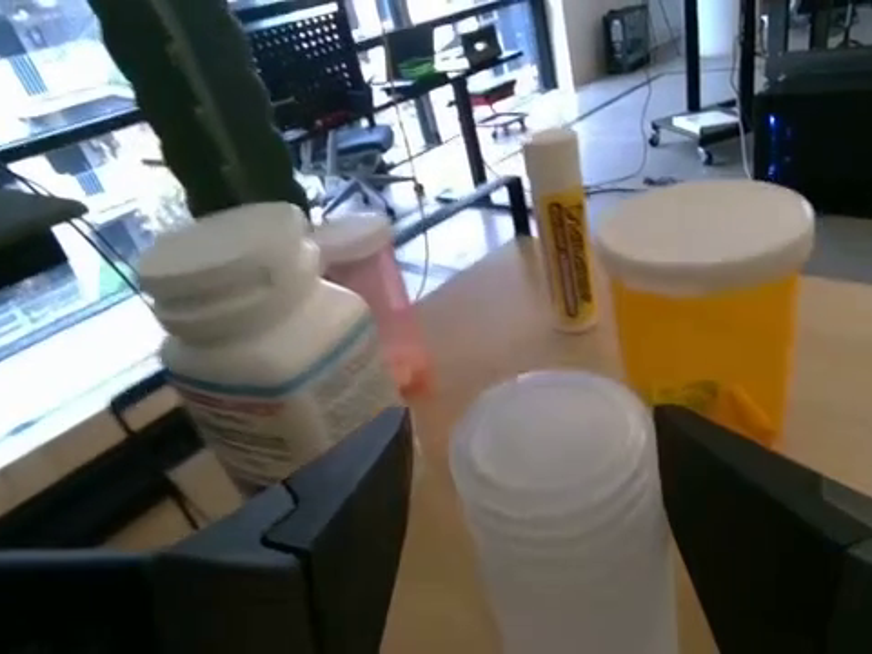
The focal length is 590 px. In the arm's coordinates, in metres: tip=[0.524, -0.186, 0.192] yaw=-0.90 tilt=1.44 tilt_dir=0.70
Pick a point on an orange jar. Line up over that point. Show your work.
Orange jar: pixel (705, 309)
Where the gripper would land: (579, 593)
Offset right in the image: about 0.037 m
Offset up in the image: about 0.018 m
Image right, in the arm's axes = (cos(yaw), sin(yaw)) = (cos(-0.90), sin(-0.90)) = (0.622, -0.783)
Image up, in the arm's axes = (-sin(yaw), cos(yaw)) = (0.783, 0.622)
Move = offset right * image right + offset up * image up = 0.037 * (0.622, -0.783) + 0.018 * (0.783, 0.622) = (0.037, -0.018) m
Goal = tip + move = (0.524, -0.186) + (0.037, -0.018) = (0.561, -0.204) m
Length of the move = sqrt(0.037^2 + (-0.018)^2) = 0.041 m
Lined up to begin with (within 0.02 m)? 0.041 >= 0.02, so no
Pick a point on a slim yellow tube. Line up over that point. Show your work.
Slim yellow tube: pixel (560, 226)
Where the gripper would land: (579, 593)
Offset right in the image: about 0.016 m (measured parallel to the ground, though from here the point appears left of the landing spot)
Offset up in the image: about 0.101 m
Image right, in the arm's axes = (cos(yaw), sin(yaw)) = (cos(-0.90), sin(-0.90)) = (0.622, -0.783)
Image up, in the arm's axes = (-sin(yaw), cos(yaw)) = (0.783, 0.622)
Move = offset right * image right + offset up * image up = 0.016 * (0.622, -0.783) + 0.101 * (0.783, 0.622) = (0.089, 0.050) m
Goal = tip + move = (0.524, -0.186) + (0.089, 0.050) = (0.613, -0.136) m
Length of the move = sqrt(0.089^2 + 0.050^2) = 0.102 m
Lined up to begin with (within 0.02 m)? 0.102 >= 0.02, so no
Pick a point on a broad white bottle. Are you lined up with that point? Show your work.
Broad white bottle: pixel (266, 346)
Where the gripper would land: (579, 593)
Offset right in the image: about -0.054 m
Offset up in the image: about 0.021 m
Image right, in the arm's axes = (cos(yaw), sin(yaw)) = (cos(-0.90), sin(-0.90)) = (0.622, -0.783)
Image up, in the arm's axes = (-sin(yaw), cos(yaw)) = (0.783, 0.622)
Move = offset right * image right + offset up * image up = -0.054 * (0.622, -0.783) + 0.021 * (0.783, 0.622) = (-0.017, 0.055) m
Goal = tip + move = (0.524, -0.186) + (-0.017, 0.055) = (0.507, -0.131) m
Length of the move = sqrt((-0.017)^2 + 0.055^2) = 0.058 m
Lined up (within 0.02 m)? 0.058 >= 0.02, so no
